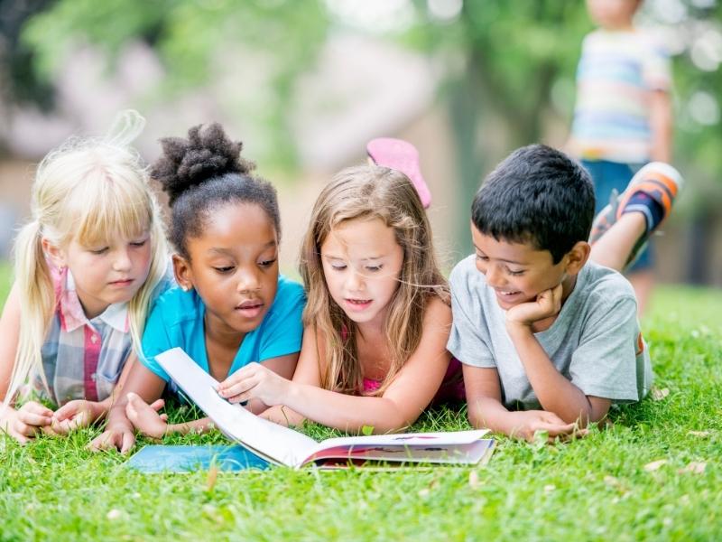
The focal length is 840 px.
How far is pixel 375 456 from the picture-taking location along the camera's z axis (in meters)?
3.05

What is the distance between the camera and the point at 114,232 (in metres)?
3.73

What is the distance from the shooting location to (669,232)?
83.3 ft

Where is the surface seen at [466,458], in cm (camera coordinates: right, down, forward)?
(38, 67, 300)

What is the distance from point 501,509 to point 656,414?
57.3 inches

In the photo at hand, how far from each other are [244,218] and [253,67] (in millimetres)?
13682

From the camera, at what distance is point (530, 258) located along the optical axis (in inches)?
126

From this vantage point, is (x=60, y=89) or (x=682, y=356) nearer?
(x=682, y=356)

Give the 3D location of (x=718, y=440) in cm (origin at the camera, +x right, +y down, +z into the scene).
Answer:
(138, 65, 324)

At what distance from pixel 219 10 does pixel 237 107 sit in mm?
2217

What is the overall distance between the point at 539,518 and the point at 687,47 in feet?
46.8

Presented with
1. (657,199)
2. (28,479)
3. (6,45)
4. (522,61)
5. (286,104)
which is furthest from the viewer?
(6,45)

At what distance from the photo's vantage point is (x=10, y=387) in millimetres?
3924

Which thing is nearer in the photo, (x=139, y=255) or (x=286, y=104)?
(x=139, y=255)

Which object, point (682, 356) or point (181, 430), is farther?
point (682, 356)

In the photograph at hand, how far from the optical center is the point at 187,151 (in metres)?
3.88

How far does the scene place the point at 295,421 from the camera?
11.9 ft

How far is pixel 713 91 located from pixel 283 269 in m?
9.54

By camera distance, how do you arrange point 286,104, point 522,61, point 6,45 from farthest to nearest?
point 6,45 > point 286,104 > point 522,61

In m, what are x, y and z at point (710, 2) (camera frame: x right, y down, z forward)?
(5.93, -4.56, 14.24)

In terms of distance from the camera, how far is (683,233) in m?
25.5

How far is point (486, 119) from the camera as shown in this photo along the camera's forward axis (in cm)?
1448

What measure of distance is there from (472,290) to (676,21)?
41.9 feet
